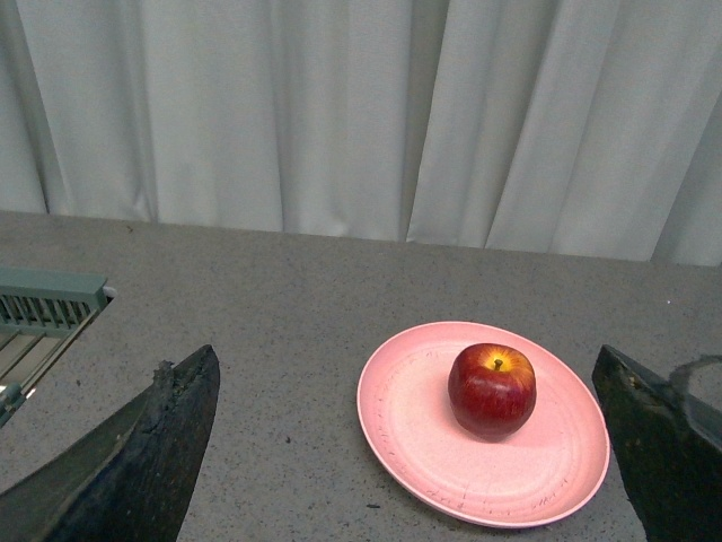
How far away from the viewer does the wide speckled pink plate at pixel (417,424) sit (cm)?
42.3 cm
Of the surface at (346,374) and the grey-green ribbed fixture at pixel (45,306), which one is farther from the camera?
the grey-green ribbed fixture at pixel (45,306)
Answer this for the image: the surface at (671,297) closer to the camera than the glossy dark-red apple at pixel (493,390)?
no
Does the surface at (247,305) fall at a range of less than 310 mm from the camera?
no
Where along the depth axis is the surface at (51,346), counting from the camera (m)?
0.575 m
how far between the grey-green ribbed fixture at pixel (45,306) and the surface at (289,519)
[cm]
47.2 cm
